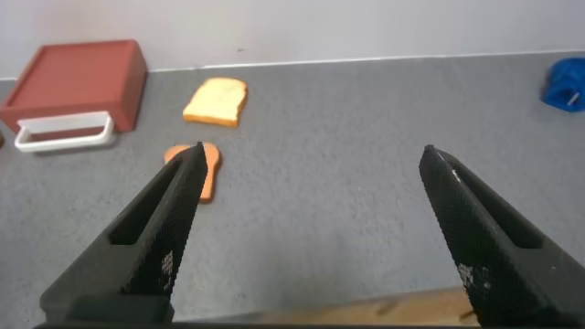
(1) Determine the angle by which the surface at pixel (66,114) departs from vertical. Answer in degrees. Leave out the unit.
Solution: 13
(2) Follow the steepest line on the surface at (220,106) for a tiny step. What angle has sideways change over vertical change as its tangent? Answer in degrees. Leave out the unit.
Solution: 89
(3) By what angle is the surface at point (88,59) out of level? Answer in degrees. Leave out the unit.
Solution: 0
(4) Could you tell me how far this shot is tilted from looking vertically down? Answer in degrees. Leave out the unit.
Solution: 39
